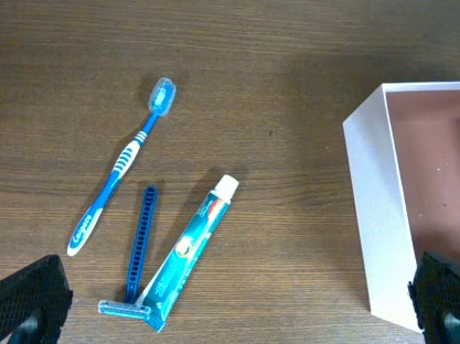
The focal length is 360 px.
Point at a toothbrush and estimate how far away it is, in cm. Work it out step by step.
Location: (166, 88)
Opposite edges: (73, 255), (171, 81)
Apparent span = √((171 − 73)² + (255 − 81)²) = 200 px
Physical span ≈ 18.4 cm
Depth = focal length × physical span / apparent span = 360 × 18.4 / 200 = 33.1 cm
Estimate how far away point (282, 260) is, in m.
0.336
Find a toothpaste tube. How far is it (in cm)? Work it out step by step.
Location: (158, 298)
Opposite edges: (146, 321), (224, 176)
Apparent span = √((224 − 146)² + (321 − 176)²) = 165 px
Physical span ≈ 14.1 cm
Depth = focal length × physical span / apparent span = 360 × 14.1 / 165 = 30.8 cm
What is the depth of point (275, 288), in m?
0.327
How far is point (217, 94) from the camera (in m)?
0.382
